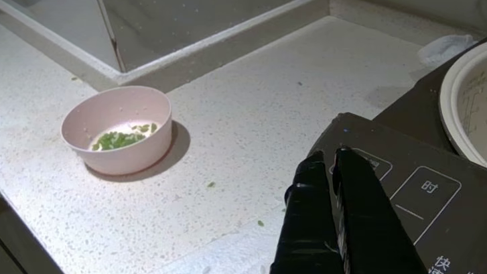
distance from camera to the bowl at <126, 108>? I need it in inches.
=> 20.5 in
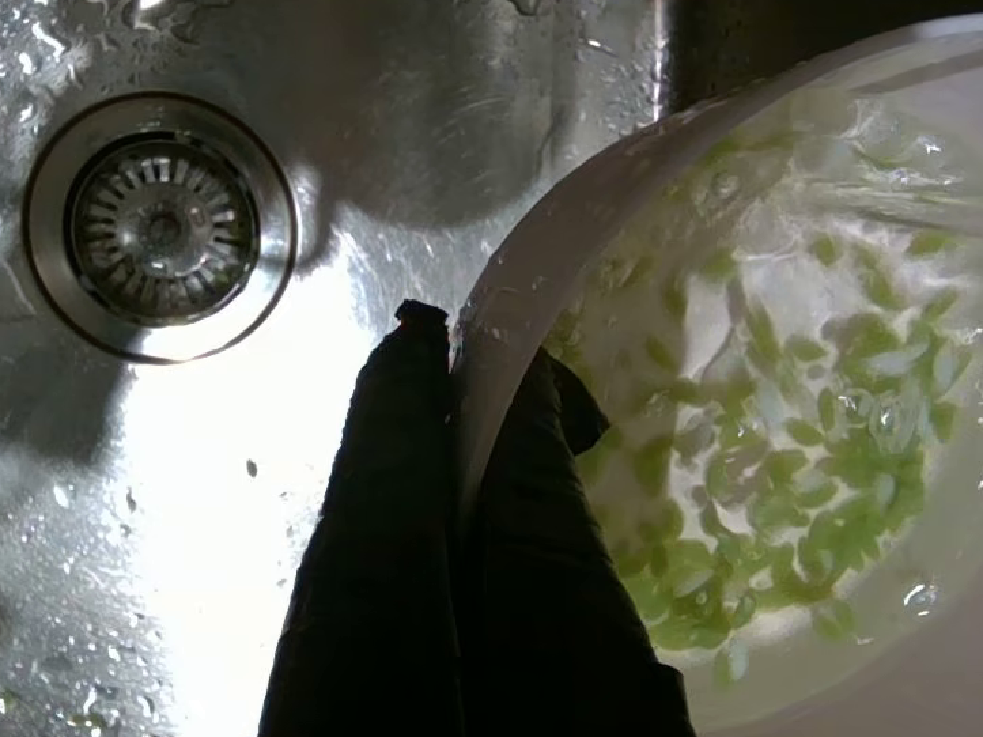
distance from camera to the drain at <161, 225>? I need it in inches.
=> 15.4 in
